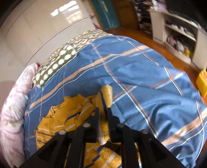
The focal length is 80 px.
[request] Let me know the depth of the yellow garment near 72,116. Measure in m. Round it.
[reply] Around 0.22m
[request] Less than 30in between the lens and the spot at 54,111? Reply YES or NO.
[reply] YES
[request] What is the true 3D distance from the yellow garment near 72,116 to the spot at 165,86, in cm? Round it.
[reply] Around 28cm
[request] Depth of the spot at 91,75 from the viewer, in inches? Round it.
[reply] Around 12in
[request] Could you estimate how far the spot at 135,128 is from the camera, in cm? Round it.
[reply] Around 15cm
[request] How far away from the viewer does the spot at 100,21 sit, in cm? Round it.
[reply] Around 201cm
